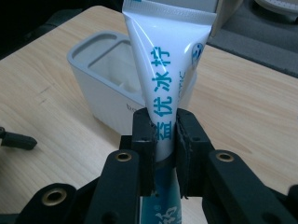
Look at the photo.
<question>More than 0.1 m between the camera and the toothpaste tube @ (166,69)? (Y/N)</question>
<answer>N</answer>
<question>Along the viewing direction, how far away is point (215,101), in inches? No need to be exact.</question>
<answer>13 in</answer>
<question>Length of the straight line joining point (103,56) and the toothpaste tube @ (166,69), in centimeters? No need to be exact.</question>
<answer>18 cm</answer>
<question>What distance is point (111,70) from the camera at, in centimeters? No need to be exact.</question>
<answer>27 cm</answer>
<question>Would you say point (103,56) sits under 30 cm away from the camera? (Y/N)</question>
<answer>Y</answer>
